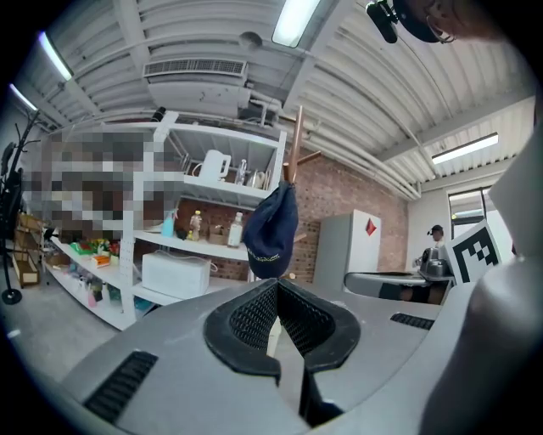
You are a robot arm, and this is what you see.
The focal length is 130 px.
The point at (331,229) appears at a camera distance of 137.4cm.
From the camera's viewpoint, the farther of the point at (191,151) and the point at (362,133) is the point at (362,133).
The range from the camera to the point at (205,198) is 124.4cm.
